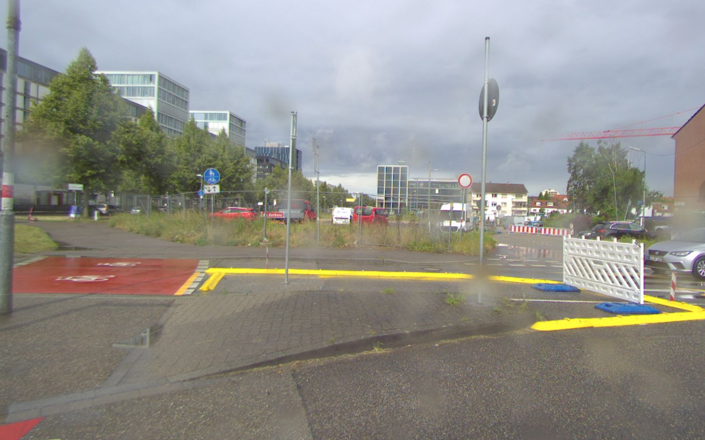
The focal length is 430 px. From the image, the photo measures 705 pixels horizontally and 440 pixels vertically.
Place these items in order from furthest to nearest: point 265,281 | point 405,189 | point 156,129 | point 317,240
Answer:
point 156,129 → point 405,189 → point 317,240 → point 265,281

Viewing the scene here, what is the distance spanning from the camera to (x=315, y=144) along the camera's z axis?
15.9 meters

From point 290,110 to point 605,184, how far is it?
63602 millimetres

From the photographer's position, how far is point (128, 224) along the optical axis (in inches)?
932

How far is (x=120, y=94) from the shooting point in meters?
40.7

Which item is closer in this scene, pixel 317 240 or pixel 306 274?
pixel 306 274

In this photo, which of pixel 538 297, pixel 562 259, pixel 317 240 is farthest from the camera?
pixel 317 240

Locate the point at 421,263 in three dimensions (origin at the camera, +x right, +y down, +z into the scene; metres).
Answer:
(2.69, 1.59, 16.62)

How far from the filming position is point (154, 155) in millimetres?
48779

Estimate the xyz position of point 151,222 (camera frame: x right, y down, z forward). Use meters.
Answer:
(-8.93, 0.08, 19.77)

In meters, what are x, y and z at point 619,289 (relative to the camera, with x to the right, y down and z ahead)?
(4.64, 1.16, 7.33)

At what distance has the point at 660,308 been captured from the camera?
24.4 feet

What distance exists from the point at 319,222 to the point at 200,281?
12.3 metres

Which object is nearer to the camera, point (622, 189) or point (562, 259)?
point (562, 259)

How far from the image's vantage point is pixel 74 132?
3755 cm

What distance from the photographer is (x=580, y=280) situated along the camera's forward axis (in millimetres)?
8400

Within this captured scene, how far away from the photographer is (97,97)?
126 ft

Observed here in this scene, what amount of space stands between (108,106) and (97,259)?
34.0 m

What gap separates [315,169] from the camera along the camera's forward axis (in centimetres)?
1588

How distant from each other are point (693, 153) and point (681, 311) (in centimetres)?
4064

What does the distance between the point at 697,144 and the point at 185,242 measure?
1696 inches

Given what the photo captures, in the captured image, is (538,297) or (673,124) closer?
(538,297)

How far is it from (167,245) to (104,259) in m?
3.60
